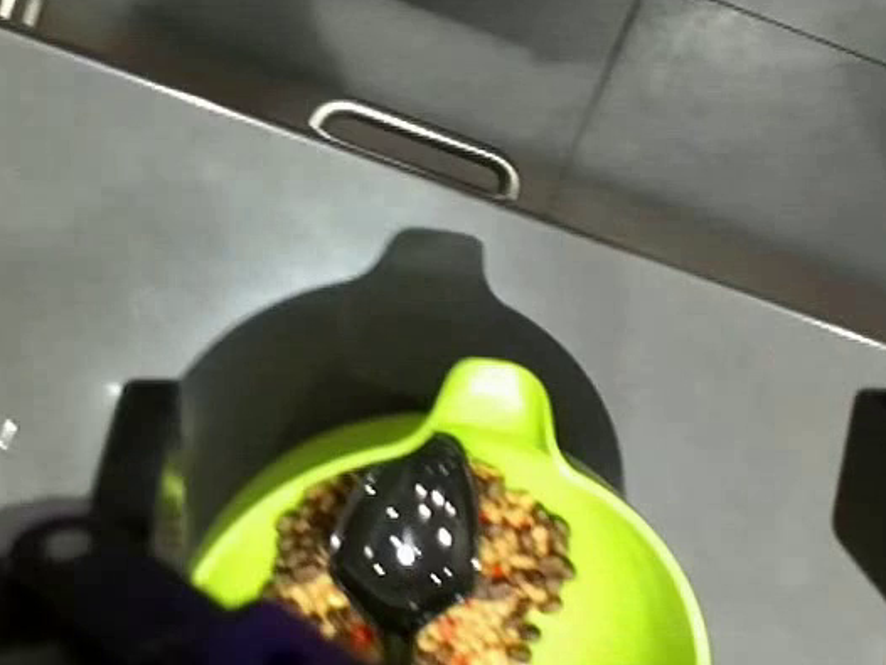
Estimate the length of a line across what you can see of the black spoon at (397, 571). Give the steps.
Physical span ≈ 5.6 cm
Edges: (350, 598), (477, 526)
Span in pixels = √((477 − 350)² + (598 − 526)²) = 146 px
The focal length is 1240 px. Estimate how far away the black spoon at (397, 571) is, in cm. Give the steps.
Distance = focal length × physical span ÷ span in pixels = 1240 × 5.6 ÷ 146 = 47.6 cm
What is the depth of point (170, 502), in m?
0.128
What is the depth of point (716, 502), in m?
0.496
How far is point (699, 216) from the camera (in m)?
1.332
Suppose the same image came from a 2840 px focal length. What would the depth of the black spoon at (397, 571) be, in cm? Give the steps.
Distance = focal length × physical span ÷ span in pixels = 2840 × 5.6 ÷ 146 = 108.9 cm
